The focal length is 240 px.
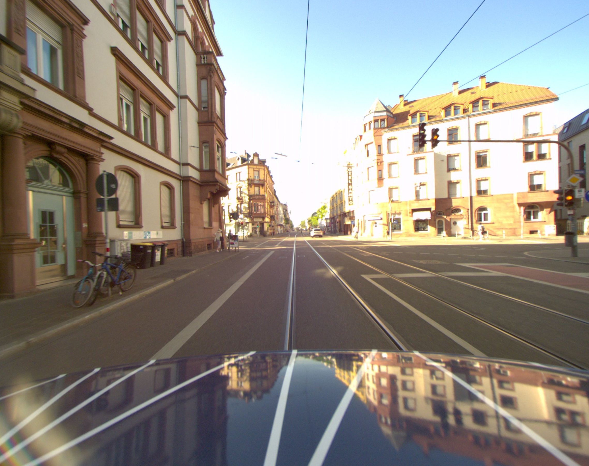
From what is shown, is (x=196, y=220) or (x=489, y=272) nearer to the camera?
(x=489, y=272)

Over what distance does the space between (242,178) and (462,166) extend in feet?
135

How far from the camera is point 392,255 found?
13565 mm

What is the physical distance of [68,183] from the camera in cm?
736

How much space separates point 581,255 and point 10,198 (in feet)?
73.1

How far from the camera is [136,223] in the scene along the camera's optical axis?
10.3 metres

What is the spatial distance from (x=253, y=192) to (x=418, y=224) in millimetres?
34062

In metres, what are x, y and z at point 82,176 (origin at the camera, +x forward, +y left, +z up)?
(7.61, 6.83, 1.82)

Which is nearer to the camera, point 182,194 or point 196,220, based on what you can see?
point 182,194

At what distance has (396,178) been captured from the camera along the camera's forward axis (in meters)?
33.7

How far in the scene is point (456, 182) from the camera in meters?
31.1

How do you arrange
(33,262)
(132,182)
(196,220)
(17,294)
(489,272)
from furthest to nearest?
1. (196,220)
2. (132,182)
3. (489,272)
4. (33,262)
5. (17,294)

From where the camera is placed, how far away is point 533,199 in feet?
89.3

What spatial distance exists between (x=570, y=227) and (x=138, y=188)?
4483cm

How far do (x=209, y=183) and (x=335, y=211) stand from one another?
53441 millimetres

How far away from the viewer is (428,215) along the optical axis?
3135 cm

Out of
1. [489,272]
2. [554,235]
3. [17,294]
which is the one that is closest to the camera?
[17,294]

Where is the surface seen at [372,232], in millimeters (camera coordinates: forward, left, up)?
(36443, -11987, 14)

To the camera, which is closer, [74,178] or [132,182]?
[74,178]

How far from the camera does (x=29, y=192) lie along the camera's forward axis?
627 cm

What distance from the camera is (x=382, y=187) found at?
34.5m

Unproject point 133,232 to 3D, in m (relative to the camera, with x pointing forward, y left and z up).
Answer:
(9.96, 6.79, 0.02)

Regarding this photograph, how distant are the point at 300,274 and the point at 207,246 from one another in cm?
1012
